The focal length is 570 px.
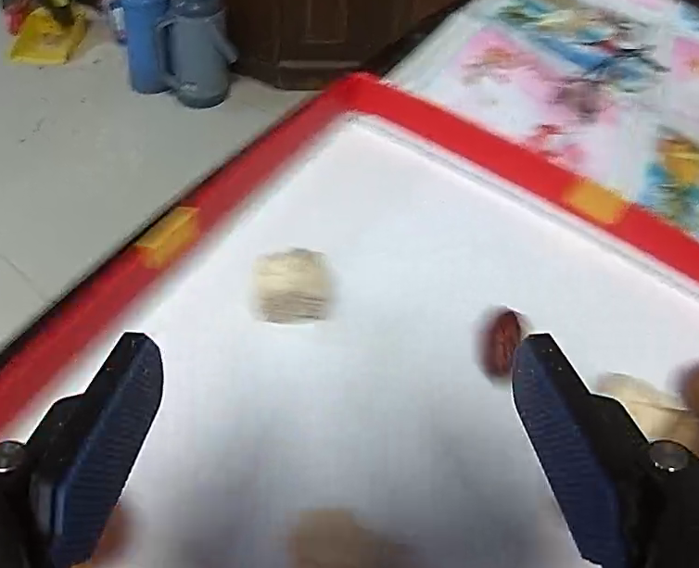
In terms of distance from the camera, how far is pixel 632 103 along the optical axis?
0.353 meters

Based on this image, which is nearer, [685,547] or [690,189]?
[685,547]

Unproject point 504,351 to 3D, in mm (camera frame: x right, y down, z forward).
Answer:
(57, 26, 204)

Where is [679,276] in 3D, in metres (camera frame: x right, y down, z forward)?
(0.158, 0.002, 0.244)

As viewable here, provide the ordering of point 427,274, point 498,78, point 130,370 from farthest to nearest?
point 498,78 > point 427,274 > point 130,370

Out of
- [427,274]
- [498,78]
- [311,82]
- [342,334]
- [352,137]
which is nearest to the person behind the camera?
[342,334]

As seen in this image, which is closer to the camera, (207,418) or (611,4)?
(207,418)

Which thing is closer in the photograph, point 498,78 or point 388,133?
point 388,133

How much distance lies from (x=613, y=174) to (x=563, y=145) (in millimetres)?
35

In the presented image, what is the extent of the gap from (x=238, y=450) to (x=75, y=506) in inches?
4.37

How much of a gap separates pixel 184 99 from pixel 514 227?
1.413 metres

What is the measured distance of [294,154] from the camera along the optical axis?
25.1 centimetres

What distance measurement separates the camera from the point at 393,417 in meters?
0.195

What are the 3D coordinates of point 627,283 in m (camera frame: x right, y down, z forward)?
(0.128, 0.003, 0.244)

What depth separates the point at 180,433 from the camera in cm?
18.1

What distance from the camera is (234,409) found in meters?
0.189

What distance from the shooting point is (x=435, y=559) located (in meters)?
0.167

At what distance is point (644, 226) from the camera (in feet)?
0.794

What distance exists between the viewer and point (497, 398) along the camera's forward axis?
0.204 m

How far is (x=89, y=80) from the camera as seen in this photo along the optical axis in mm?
1530

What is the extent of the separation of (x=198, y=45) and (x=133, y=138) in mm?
298

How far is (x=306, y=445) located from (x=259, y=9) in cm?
142.9

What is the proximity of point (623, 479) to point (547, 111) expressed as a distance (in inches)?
11.88
